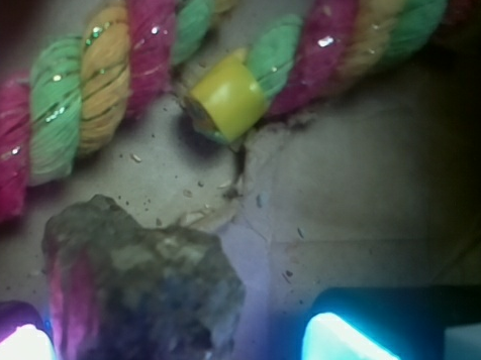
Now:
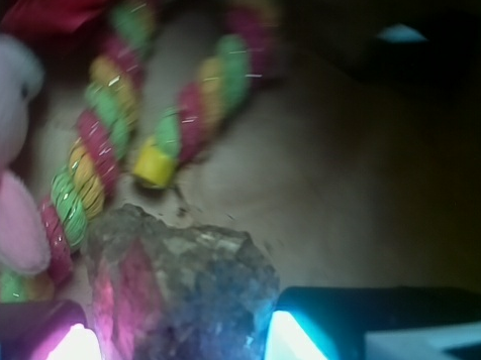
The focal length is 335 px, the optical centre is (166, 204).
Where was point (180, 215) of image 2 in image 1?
[227, 196]
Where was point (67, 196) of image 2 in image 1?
[59, 78]
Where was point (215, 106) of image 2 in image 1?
[375, 39]
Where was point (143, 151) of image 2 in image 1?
[222, 67]
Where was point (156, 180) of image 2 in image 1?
[222, 122]
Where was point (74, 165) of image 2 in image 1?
[93, 32]
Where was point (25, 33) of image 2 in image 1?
out of view
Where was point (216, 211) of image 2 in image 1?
[284, 215]
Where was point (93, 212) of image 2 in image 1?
[96, 130]
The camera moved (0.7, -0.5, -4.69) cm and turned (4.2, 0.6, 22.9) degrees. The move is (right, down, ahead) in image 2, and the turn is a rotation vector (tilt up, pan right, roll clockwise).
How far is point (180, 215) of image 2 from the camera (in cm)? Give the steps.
Same point in image 1: (227, 196)
Lens distortion: small
Without the rotation = (227, 196) rotated by (-4.2, -0.6, -22.9) degrees = (220, 198)
Parallax in x = 220 − 180 = 40 px
Pixels from centre = 220 − 166 = 54 px
Depth = (focal length × move right − pixels from centre × move ahead) / parallax = (335 × 0.7 − 54 × (-4.69)) / 40 = (234.5 − (-253.26)) / 40 = 487.76 / 40 = 12.2 cm
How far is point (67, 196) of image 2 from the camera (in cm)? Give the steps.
Same point in image 1: (59, 78)
Lens distortion: small
Without the rotation = (59, 78) rotated by (-4.2, -0.6, -22.9) degrees = (22, 155)
Parallax in x = 22 − 67 = -45 px
Pixels from centre = 22 − 166 = -144 px
Depth = (focal length × move right − pixels from centre × move ahead) / parallax = (335 × 0.7 − (-144) × (-4.69)) / (-45) = (234.5 − 675.36) / (-45) = -440.86 / (-45) = 9.8 cm
